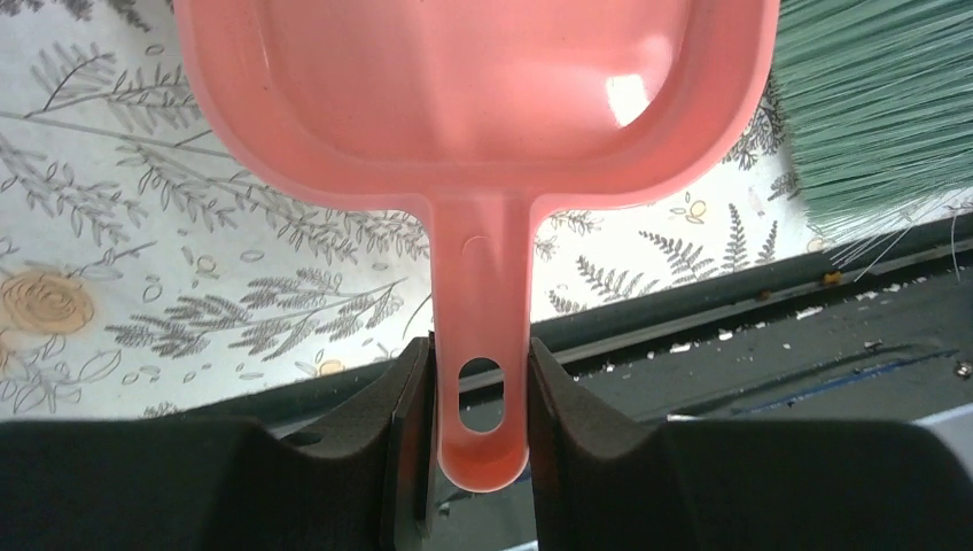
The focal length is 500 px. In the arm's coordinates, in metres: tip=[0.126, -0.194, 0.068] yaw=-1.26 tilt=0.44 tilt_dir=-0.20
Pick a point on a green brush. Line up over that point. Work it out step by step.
Green brush: pixel (873, 56)
Going straight down, the gripper lands at: (450, 257)
Offset right in the picture ≈ 0.174 m
Offset up in the picture ≈ 0.074 m
Picture right, in the arm's axes = (cos(yaw), sin(yaw)) = (cos(-1.26), sin(-1.26)) = (0.306, -0.952)
Picture up, in the arm's axes = (-sin(yaw), cos(yaw)) = (0.952, 0.306)
Move = offset right × picture right + offset up × picture up = 0.174 × (0.306, -0.952) + 0.074 × (0.952, 0.306) = (0.124, -0.143) m
Goal = tip + move = (0.126, -0.194) + (0.124, -0.143) = (0.250, -0.337) m
Length of the move = √(0.124² + (-0.143)²) = 0.189 m
Lined up before moving (within 0.02 m)? 0.189 ≥ 0.02, so no
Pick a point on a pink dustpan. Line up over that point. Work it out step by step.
Pink dustpan: pixel (481, 115)
Going straight down, the gripper lands at: (450, 257)
Offset right in the picture ≈ 0.006 m
Offset up in the picture ≈ 0.061 m
Picture right, in the arm's axes = (cos(yaw), sin(yaw)) = (cos(-1.26), sin(-1.26)) = (0.306, -0.952)
Picture up, in the arm's axes = (-sin(yaw), cos(yaw)) = (0.952, 0.306)
Move = offset right × picture right + offset up × picture up = 0.006 × (0.306, -0.952) + 0.061 × (0.952, 0.306) = (0.060, 0.013) m
Goal = tip + move = (0.126, -0.194) + (0.060, 0.013) = (0.186, -0.181) m
Length of the move = √(0.060² + 0.013²) = 0.061 m
Lined up before moving (within 0.02 m)? 0.061 ≥ 0.02, so no
